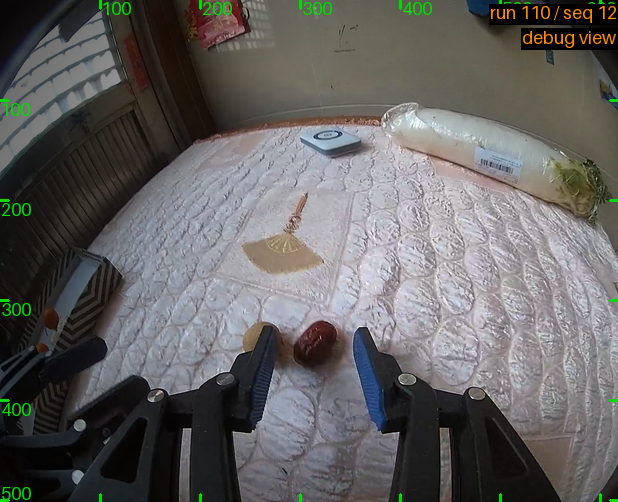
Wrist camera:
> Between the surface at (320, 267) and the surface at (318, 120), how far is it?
~38.3 cm
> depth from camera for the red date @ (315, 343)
~12.5 cm
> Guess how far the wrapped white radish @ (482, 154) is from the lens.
~18.6 cm
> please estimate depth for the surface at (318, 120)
~40.9 cm
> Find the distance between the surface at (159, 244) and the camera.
~24.0 cm
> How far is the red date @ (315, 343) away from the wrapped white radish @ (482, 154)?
~26.0 cm
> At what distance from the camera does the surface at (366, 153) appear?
~28.0 cm
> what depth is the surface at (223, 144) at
~42.2 cm
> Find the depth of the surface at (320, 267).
~17.6 cm
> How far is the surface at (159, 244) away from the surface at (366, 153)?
~28.4 cm
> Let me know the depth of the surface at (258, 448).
~10.4 cm
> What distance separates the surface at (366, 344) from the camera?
~10.3 cm
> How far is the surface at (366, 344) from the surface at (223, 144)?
~48.6 cm
